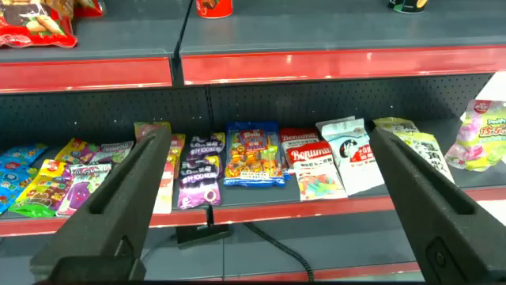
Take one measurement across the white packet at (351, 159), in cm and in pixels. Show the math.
Actual size ≈ 23.1 cm
Edge pixels: (338, 118), (362, 191)
Size in pixels = √((362 - 338)² + (191 - 118)²) = 77 px
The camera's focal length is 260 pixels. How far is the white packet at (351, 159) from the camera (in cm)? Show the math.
Depth = focal length · actual size / size in pixels = 260 · 23.1 / 77 = 78.0 cm
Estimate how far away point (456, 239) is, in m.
0.074
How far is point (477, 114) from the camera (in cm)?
66.3
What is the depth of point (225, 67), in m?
0.364
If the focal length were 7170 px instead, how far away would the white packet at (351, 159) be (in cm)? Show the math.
Depth = focal length · actual size / size in pixels = 7170 · 23.1 / 77 = 2151.0 cm
